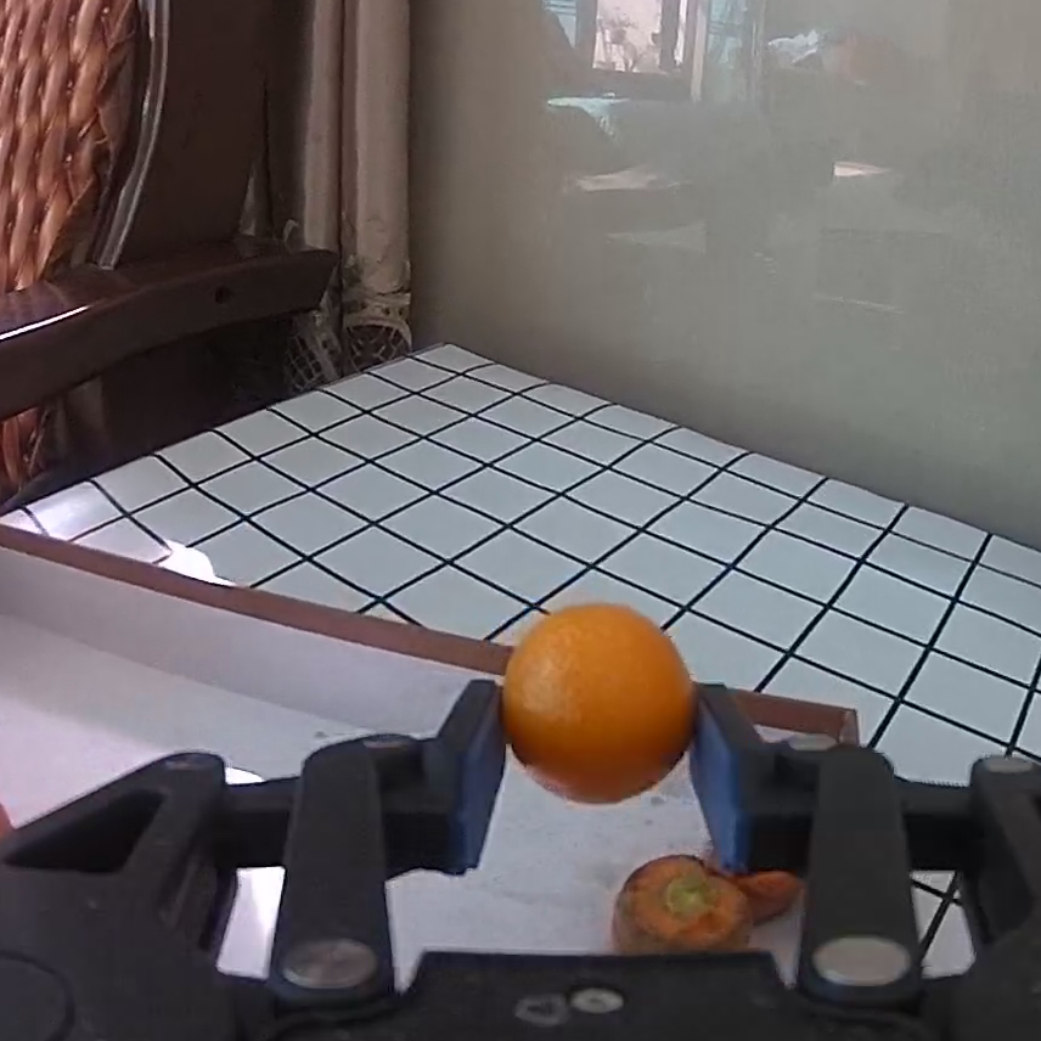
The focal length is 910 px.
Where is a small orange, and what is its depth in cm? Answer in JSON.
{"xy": [597, 703], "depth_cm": 13.3}
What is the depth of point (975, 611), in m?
0.379
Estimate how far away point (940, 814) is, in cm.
8.7
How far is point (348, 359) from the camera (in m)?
0.662
